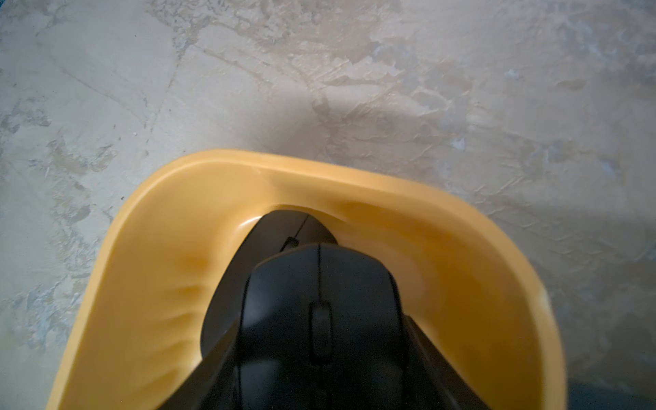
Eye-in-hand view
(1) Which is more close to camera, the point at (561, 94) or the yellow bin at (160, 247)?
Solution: The yellow bin at (160, 247) is closer to the camera.
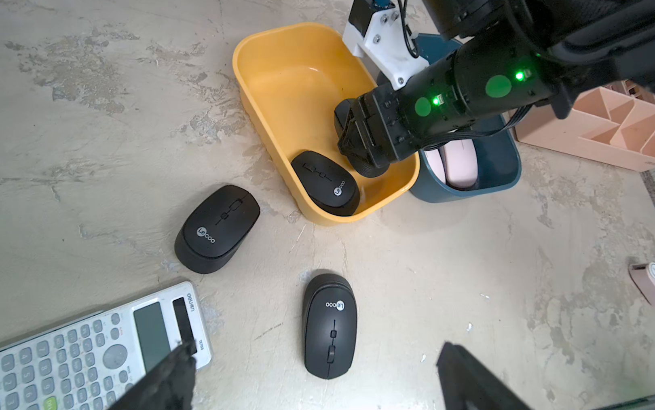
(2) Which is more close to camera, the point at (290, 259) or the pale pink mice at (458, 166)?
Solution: The point at (290, 259) is closer to the camera.
